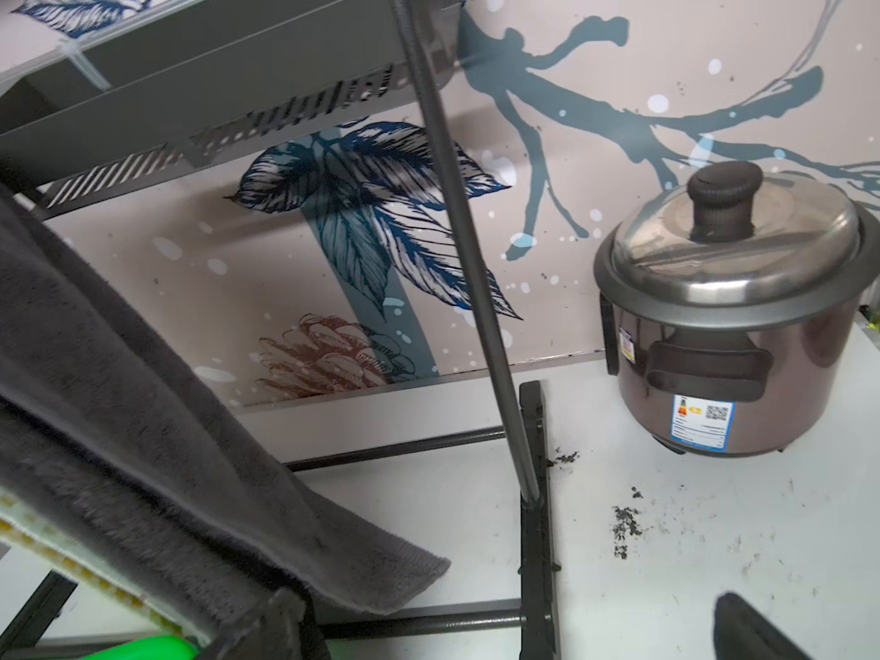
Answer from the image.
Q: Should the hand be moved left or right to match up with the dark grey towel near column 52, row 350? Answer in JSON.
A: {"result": "left"}
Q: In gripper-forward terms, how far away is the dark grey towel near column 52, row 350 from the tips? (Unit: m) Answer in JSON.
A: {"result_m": 0.101}
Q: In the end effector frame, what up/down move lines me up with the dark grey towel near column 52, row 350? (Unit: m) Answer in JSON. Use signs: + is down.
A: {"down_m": -0.016}
